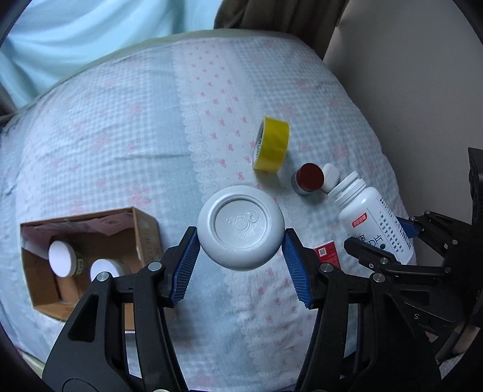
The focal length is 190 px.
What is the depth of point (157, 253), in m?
0.24
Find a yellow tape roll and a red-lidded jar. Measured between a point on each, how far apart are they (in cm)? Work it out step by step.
Yellow tape roll: pixel (272, 148), depth ≈ 27.7 cm
Red-lidded jar: pixel (307, 179), depth ≈ 31.5 cm
Offset in the image plane ≈ 8.3 cm
Depth offset = 31.5 − 27.7 = 3.8 cm
Total distance = √(offset in the image plane² + depth offset²) = √(8.3² + 3.8²) = 9.1 cm
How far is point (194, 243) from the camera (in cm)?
9.8
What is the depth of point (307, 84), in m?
0.44
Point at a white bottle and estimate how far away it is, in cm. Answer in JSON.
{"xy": [241, 230], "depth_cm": 9.7}
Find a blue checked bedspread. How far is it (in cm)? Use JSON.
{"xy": [120, 136], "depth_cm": 32.7}
